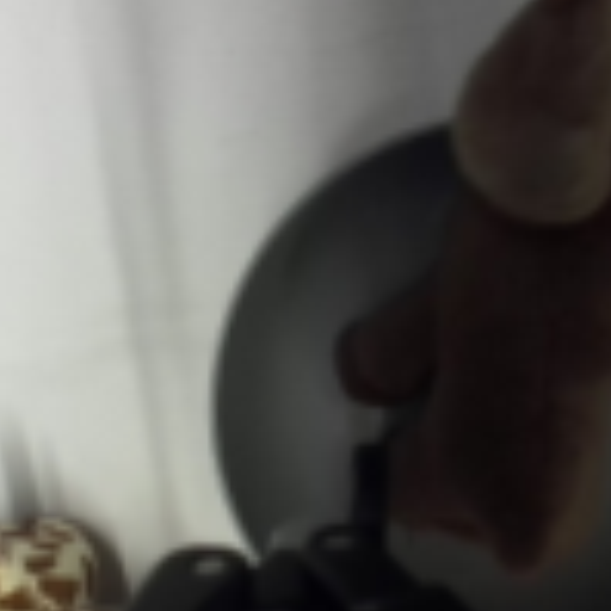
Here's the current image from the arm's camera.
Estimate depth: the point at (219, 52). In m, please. 0.275m
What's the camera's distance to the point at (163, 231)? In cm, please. 28.5cm
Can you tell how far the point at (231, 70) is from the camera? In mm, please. 275mm
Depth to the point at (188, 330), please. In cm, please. 28.6cm
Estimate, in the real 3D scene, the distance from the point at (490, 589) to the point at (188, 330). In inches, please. 5.7in
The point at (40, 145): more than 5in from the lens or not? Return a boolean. True
